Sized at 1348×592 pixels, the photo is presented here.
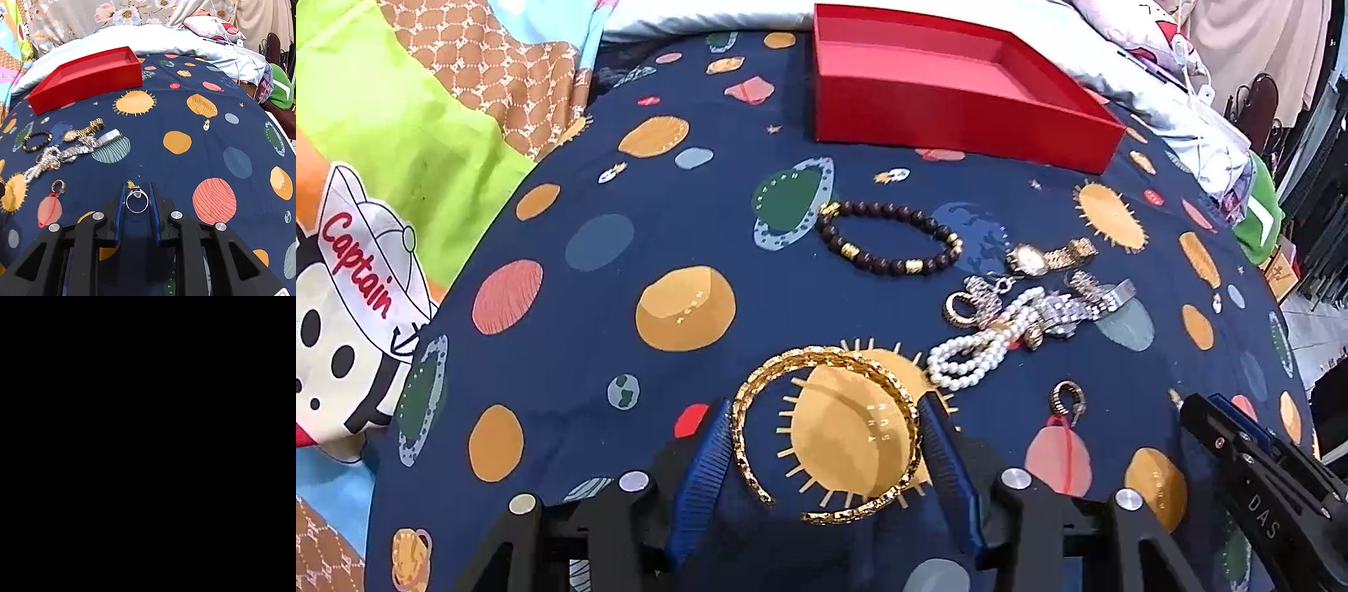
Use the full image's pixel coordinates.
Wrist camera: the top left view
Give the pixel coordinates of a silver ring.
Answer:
[137, 200]

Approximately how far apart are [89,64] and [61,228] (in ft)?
1.57

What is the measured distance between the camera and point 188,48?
0.41 m

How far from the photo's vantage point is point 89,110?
8.93 inches

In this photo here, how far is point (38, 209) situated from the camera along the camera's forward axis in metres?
0.12

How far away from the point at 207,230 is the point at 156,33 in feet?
3.50

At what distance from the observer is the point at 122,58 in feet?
1.31

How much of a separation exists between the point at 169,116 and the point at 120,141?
0.08 m

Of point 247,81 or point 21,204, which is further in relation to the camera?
point 247,81

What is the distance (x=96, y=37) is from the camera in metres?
0.80

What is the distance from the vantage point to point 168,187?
0.14m

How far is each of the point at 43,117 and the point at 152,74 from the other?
0.25m

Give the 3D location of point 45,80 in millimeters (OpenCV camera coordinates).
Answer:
(-270, -185, 289)

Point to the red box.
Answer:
(89, 88)

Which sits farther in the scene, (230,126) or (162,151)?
(230,126)

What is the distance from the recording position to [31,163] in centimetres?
16.5

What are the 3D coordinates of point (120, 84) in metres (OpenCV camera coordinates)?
(-0.049, -0.117, 0.249)

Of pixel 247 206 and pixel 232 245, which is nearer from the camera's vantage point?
pixel 232 245

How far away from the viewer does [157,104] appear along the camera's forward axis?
0.22 m
